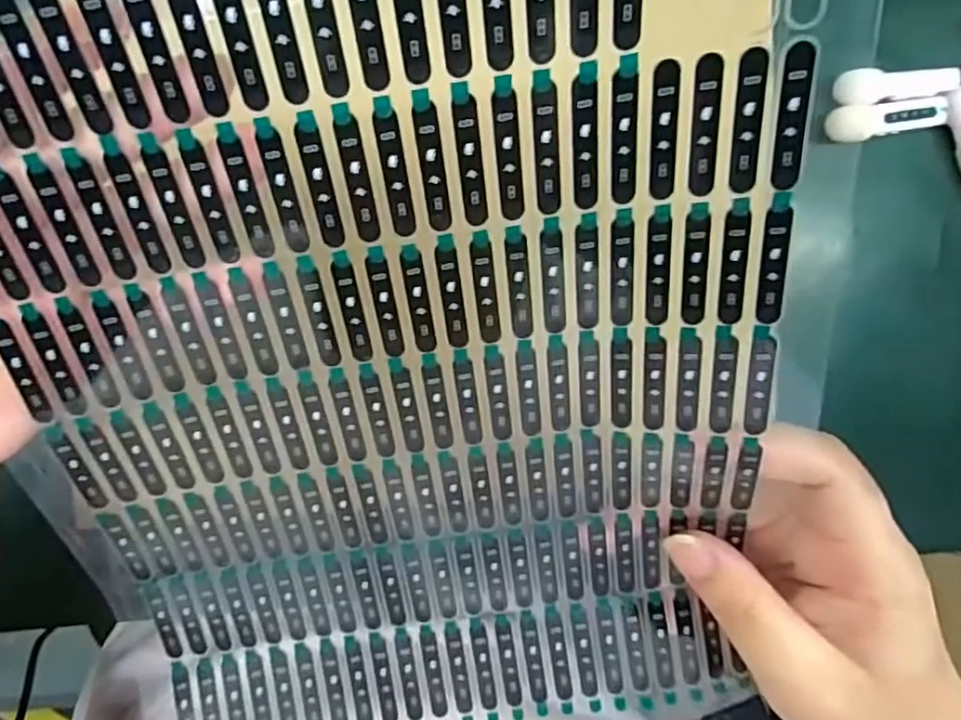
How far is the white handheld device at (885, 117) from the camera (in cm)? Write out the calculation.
Edges: (824, 127), (947, 114)
Physical size ≈ 6.8 cm
Size in the image = √((947 − 824)² + (127 − 114)²) = 124 px
Focal length ≈ 610 px
Distance = focal length × physical size ÷ size in the image = 610 × 6.8 ÷ 124 = 33.5 cm
